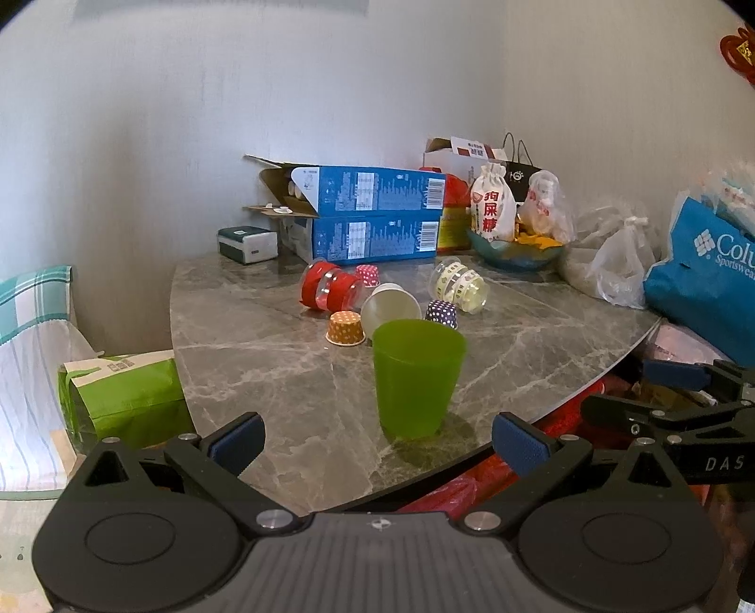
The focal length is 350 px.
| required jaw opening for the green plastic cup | 0.063 meters |
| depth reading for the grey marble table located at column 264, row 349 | 0.401 meters |
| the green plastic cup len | 0.100 meters |
